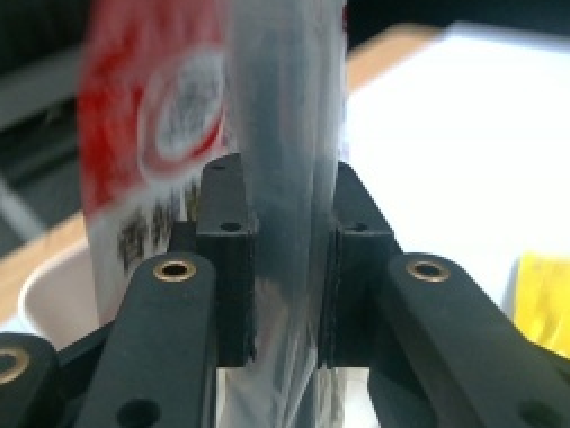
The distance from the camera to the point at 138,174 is 8.3 inches.
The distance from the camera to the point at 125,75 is 7.1 inches.
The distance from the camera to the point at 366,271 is 3.4 inches.
